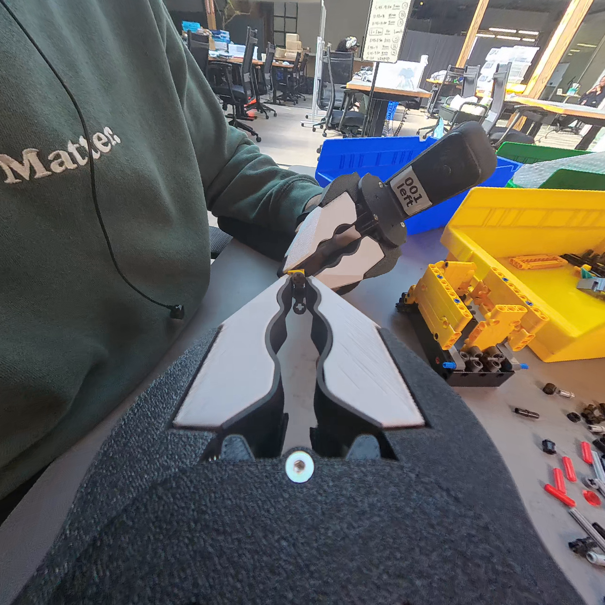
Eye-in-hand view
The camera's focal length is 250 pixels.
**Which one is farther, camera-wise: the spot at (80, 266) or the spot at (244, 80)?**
The spot at (244, 80)

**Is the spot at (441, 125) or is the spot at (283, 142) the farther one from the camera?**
The spot at (283, 142)

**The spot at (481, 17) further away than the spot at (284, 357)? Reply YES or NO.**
YES

